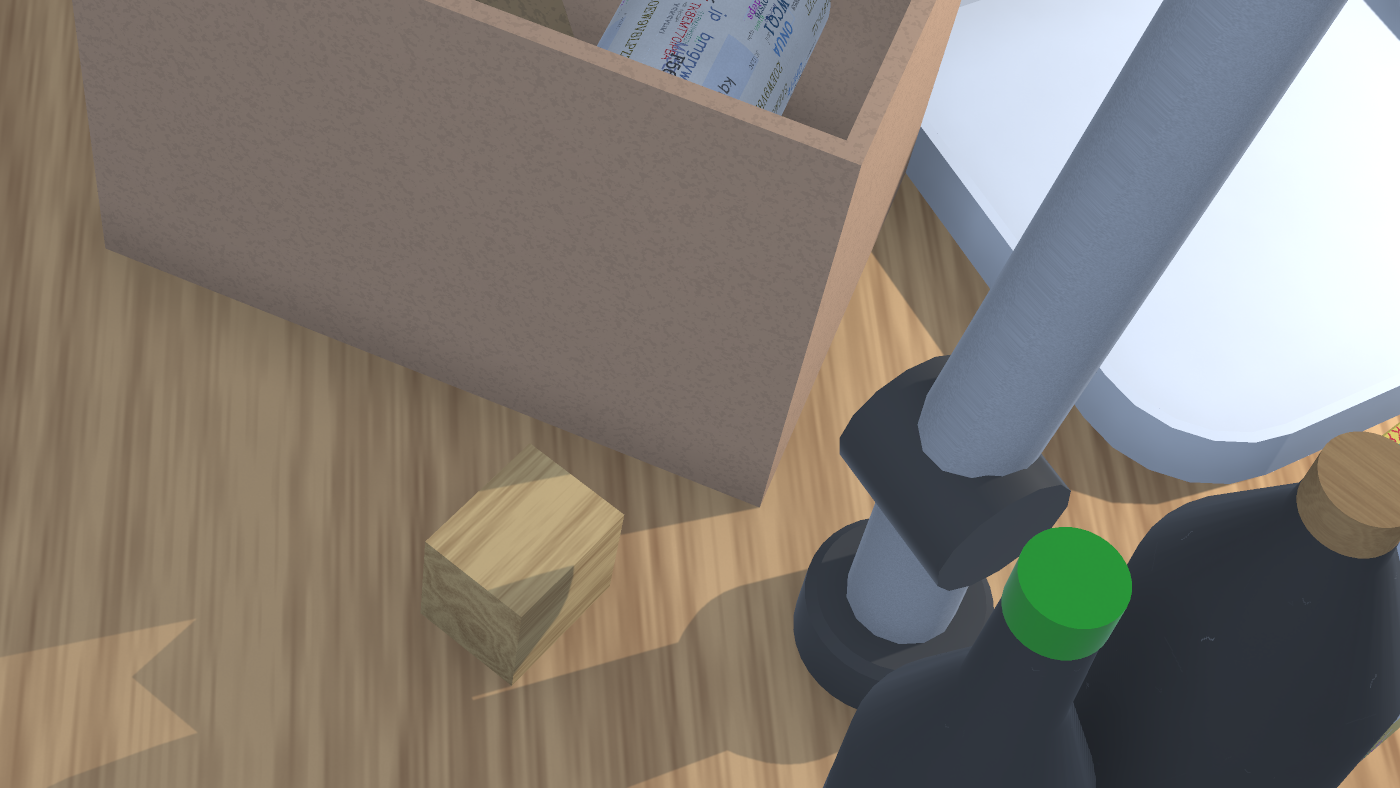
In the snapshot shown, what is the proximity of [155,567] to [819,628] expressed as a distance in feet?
0.851

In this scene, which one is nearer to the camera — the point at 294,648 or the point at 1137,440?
the point at 294,648

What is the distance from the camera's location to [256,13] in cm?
80.8

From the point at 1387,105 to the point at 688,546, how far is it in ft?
1.448

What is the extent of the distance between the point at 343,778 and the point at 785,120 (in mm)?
297

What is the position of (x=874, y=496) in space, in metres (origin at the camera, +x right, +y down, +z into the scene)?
(0.062, 0.037, 0.807)

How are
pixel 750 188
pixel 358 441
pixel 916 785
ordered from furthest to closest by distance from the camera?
pixel 358 441 > pixel 750 188 > pixel 916 785

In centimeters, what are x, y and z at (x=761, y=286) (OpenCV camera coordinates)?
(2.2, -3.9, 82.3)

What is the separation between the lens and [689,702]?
880mm

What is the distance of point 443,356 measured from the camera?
0.934 m

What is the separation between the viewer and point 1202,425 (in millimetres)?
985

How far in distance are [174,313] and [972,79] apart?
1.290 feet

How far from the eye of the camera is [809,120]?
103.2 centimetres

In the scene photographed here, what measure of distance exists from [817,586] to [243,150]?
0.279 metres

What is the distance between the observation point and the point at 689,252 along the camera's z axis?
823mm

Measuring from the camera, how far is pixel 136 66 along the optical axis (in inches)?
33.79

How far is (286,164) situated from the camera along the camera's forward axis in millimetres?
871

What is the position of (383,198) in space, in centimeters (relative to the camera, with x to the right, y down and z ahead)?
(-12.1, -7.5, 86.6)

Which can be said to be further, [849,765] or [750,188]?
[750,188]

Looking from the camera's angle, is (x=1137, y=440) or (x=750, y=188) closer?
(x=750, y=188)

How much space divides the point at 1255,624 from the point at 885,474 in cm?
19.5

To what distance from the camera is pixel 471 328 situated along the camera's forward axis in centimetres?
91.1

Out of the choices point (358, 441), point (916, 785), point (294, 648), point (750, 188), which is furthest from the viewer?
point (358, 441)
